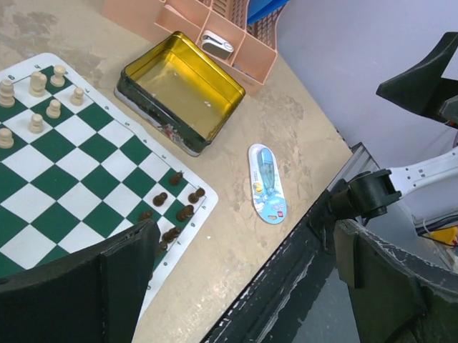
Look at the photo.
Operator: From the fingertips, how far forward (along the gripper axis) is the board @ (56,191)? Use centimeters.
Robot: 15.8 cm more.
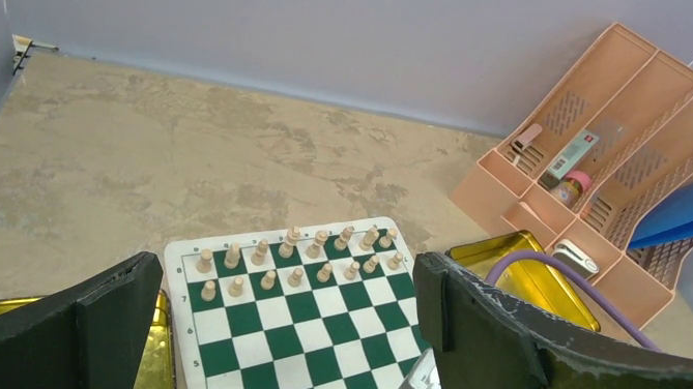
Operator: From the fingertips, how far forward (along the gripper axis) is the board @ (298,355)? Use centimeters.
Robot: 11.5 cm more.
